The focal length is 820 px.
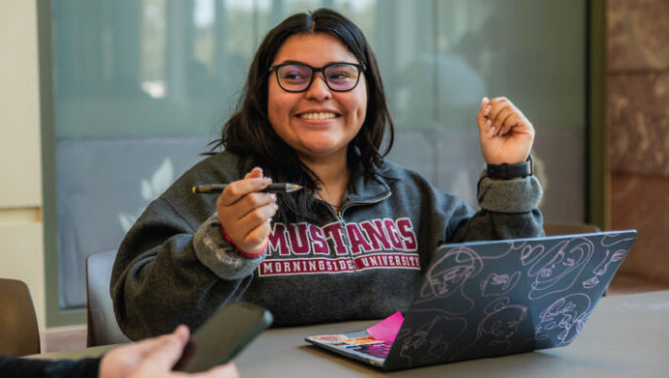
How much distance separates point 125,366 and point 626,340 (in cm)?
80

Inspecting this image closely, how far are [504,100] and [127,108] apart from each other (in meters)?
2.06

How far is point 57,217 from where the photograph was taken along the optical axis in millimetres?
3291

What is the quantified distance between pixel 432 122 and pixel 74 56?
1.68m

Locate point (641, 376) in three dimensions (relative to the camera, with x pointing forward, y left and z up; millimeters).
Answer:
(1099, -409, -250)

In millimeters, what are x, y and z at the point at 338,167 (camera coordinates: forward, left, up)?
(1747, -8, 45)

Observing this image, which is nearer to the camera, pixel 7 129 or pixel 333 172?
pixel 333 172

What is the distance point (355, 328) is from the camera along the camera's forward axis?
1.39 meters

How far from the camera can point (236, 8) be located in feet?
11.7

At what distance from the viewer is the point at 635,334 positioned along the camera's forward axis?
52.2 inches

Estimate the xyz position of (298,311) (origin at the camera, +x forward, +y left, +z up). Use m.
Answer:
(1.51, 0.07, -0.23)

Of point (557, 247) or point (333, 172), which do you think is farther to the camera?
point (333, 172)

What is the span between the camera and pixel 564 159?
4.33 m

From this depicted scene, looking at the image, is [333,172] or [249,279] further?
[333,172]

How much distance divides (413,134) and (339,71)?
226cm

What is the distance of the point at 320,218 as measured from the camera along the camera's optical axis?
5.35 ft

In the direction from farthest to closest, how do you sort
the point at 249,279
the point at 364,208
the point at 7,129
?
the point at 7,129 → the point at 364,208 → the point at 249,279

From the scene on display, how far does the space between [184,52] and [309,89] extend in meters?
1.96

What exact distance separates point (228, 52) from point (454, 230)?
2.05 m

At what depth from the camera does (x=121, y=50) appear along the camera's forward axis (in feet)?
11.0

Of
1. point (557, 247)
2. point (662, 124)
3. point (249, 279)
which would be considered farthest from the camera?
point (662, 124)

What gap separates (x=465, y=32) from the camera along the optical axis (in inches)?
158

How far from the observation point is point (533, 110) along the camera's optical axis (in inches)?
166
